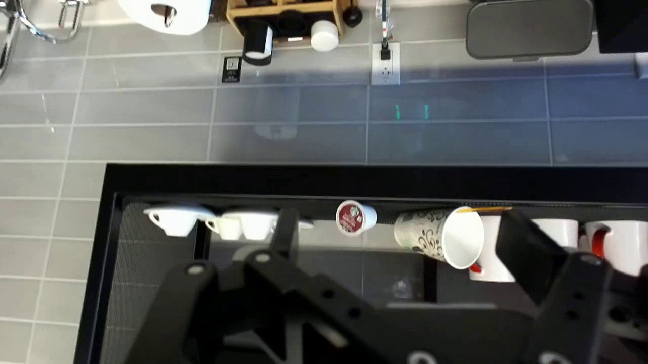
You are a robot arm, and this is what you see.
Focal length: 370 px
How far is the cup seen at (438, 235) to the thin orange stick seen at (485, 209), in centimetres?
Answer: 7.6 cm
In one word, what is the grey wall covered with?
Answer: Tiles
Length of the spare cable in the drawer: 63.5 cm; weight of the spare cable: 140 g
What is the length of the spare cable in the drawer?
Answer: The spare cable in the drawer is 63.5 cm long.
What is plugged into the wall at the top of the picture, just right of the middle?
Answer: A black plug
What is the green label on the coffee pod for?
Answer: The label on the coffee pod is red, not green, and what it is for isn't clear.
